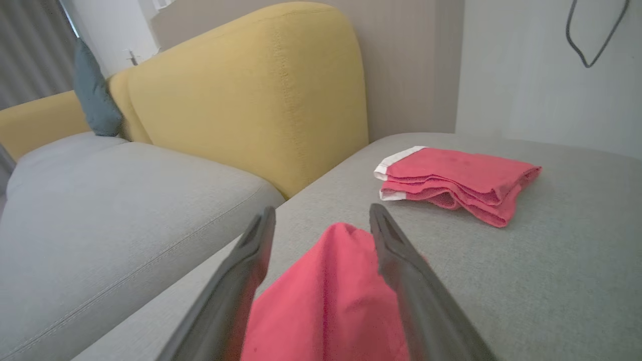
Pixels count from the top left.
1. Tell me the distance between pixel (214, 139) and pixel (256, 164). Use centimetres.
19.4
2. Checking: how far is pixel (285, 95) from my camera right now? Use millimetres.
491
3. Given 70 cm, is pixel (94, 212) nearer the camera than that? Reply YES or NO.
YES
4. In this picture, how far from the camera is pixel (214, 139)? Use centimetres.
73.3
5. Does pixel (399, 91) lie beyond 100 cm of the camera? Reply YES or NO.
NO
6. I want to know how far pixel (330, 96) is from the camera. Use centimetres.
55.5
